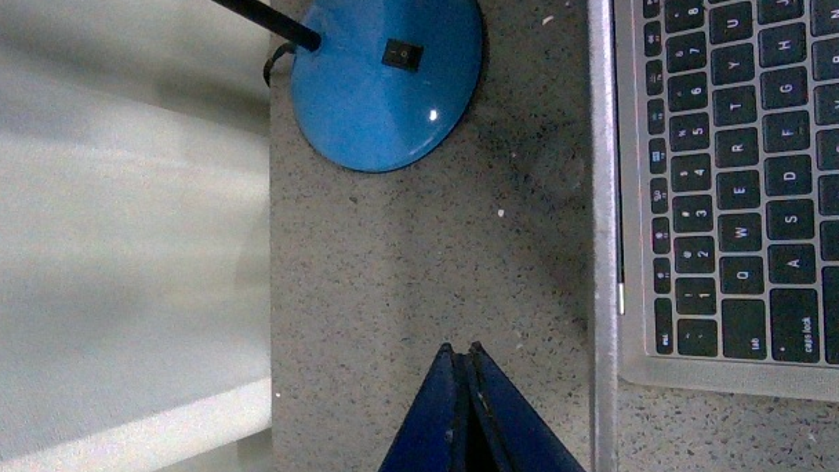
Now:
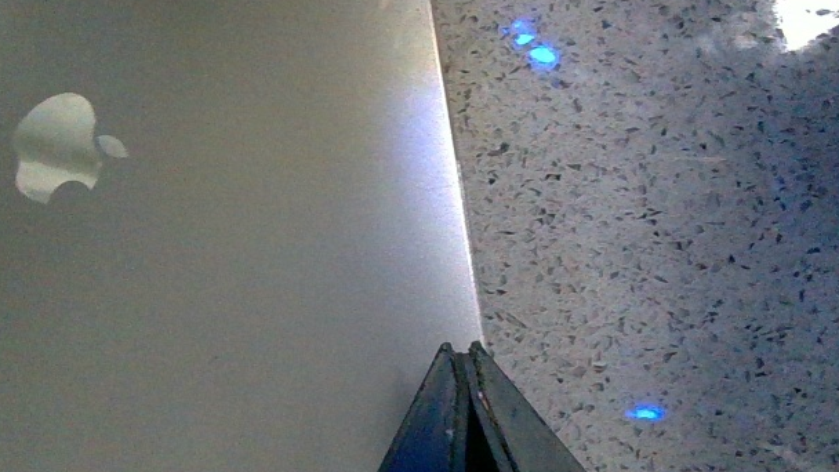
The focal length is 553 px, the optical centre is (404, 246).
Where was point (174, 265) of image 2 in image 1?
out of view
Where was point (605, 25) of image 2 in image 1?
out of view
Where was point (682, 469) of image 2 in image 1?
out of view
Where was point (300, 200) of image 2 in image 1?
out of view
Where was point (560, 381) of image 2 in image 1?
out of view
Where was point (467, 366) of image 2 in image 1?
on the gripper
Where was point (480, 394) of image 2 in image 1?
on the gripper
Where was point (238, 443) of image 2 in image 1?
out of view
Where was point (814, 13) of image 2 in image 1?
out of view
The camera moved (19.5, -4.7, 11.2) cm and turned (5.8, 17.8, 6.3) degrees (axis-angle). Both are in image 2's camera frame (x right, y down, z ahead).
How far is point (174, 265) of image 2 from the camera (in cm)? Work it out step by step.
Match in image 1: out of view, so can't triangulate
Estimated depth ≈ 13.9 cm
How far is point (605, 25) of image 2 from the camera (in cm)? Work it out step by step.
Match in image 1: out of view, so can't triangulate
Estimated depth ≈ 13.6 cm
